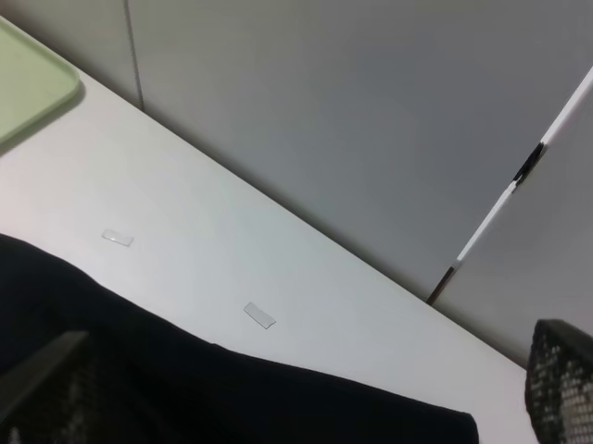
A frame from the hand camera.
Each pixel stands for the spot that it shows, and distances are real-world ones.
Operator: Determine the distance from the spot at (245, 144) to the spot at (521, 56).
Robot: Estimated: 32.6 cm.
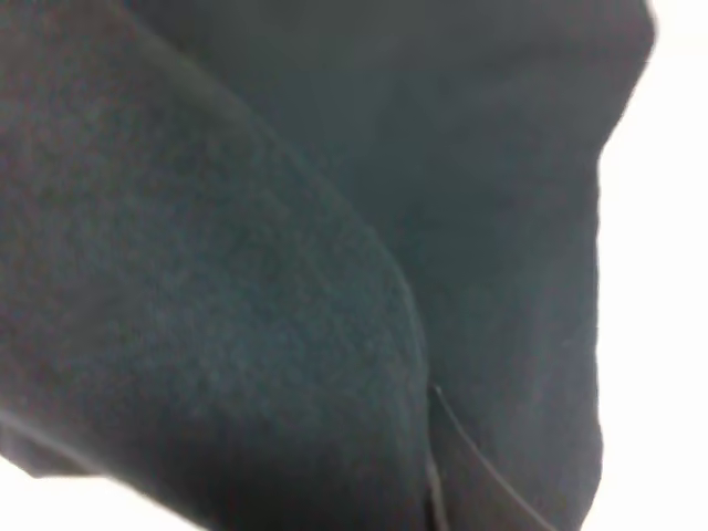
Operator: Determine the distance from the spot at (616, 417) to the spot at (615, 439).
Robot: Estimated: 1.3 cm.
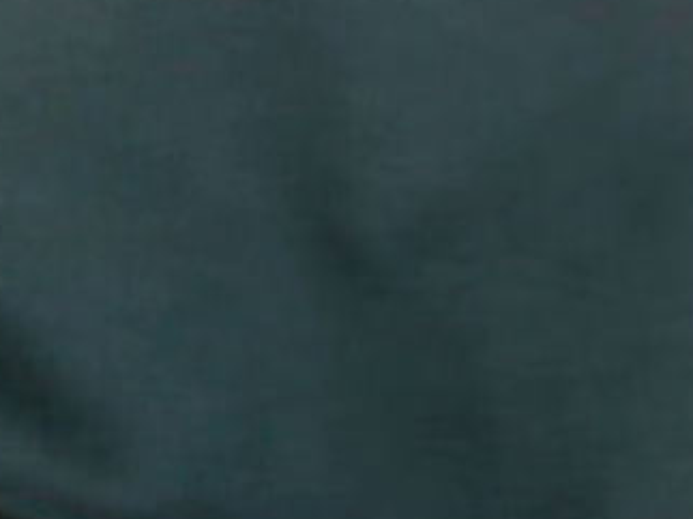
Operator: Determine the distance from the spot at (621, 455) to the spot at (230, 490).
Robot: Estimated: 6.1 cm.
